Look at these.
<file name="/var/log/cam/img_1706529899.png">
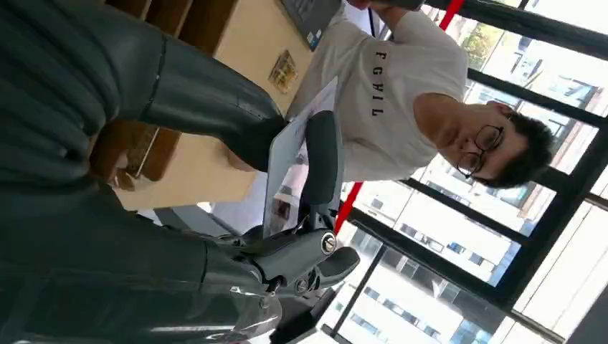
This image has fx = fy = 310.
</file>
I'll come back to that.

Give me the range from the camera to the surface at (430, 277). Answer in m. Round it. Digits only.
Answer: 3.4
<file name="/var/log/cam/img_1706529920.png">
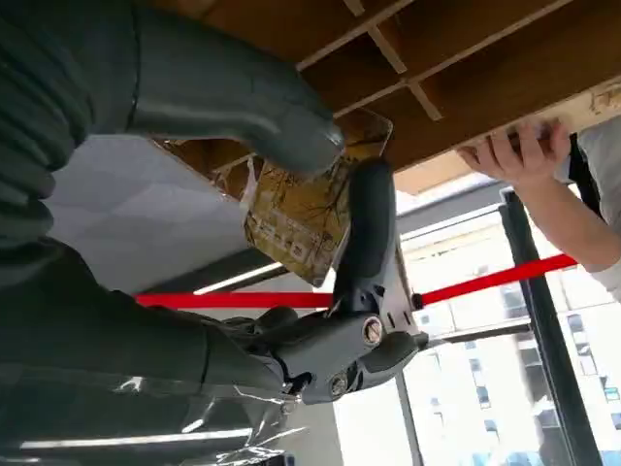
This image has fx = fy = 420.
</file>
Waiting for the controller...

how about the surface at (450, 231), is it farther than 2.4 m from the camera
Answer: yes
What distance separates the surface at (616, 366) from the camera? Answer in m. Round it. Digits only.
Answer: 2.8
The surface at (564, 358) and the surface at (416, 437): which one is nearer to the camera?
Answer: surface at (564, 358)
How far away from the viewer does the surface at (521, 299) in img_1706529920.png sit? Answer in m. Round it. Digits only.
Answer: 3.4
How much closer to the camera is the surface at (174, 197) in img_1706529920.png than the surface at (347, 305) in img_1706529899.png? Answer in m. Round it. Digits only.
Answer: 1.4
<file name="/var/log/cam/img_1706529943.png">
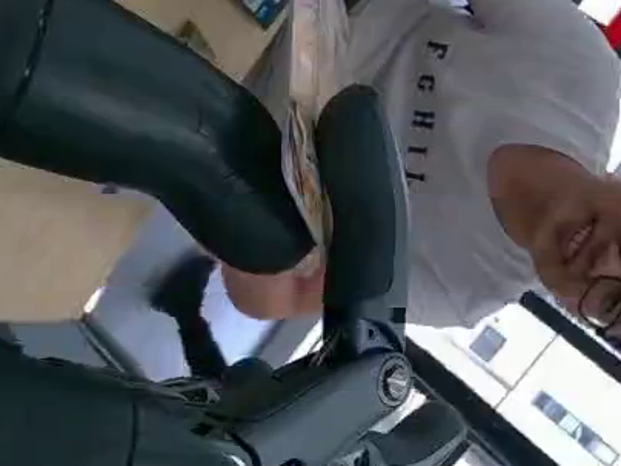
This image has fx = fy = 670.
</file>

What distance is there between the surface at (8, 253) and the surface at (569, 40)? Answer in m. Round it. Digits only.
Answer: 0.6
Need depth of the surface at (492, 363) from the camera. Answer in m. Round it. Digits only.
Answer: 3.6
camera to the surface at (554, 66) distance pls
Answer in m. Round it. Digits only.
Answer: 0.7
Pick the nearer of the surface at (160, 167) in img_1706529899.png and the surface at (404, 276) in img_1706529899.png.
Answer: surface at (160, 167) in img_1706529899.png
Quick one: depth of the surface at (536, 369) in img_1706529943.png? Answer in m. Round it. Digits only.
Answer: 3.4
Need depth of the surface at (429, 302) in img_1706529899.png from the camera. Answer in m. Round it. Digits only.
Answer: 3.4
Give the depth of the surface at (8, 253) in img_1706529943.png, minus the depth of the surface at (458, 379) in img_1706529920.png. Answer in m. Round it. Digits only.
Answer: -3.0
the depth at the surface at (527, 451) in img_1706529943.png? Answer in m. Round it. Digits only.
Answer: 3.3
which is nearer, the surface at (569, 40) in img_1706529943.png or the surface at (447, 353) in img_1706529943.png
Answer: surface at (569, 40) in img_1706529943.png
